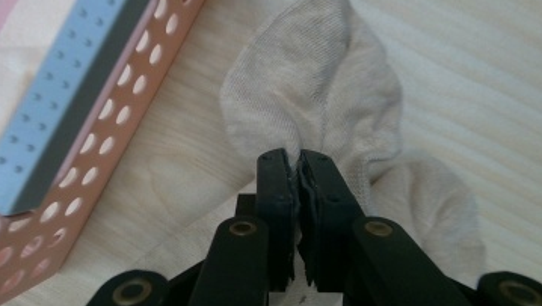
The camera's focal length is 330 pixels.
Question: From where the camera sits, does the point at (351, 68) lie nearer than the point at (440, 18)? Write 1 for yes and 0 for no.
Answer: 1

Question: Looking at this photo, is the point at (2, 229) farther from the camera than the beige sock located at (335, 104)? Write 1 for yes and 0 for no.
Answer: 0

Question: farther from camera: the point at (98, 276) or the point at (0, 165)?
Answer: The point at (98, 276)

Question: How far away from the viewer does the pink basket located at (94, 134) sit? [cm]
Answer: 12.5 cm

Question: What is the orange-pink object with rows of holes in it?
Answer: It looks like the side of a plastic basket.

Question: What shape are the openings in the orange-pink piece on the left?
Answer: Rounded ovals

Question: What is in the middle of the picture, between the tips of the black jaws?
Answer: A pale cloth, likely a sock

